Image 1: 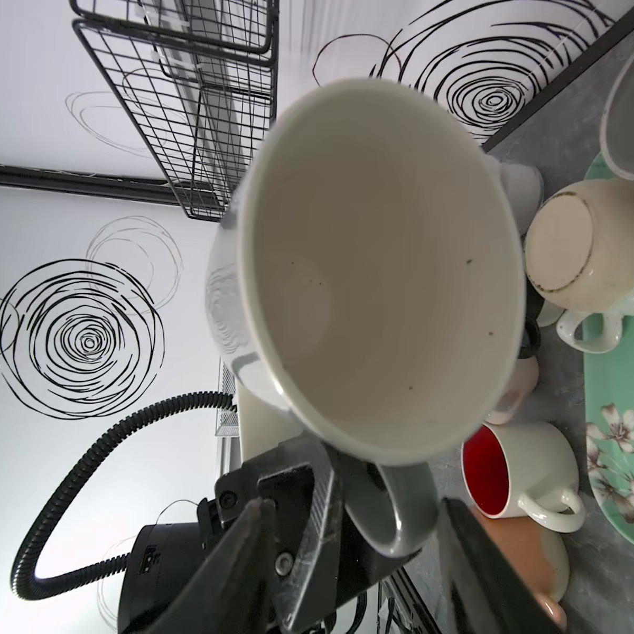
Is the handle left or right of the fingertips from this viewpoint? Right
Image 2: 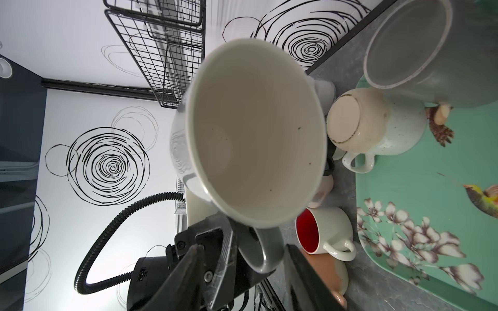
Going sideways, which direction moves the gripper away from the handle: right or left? Left
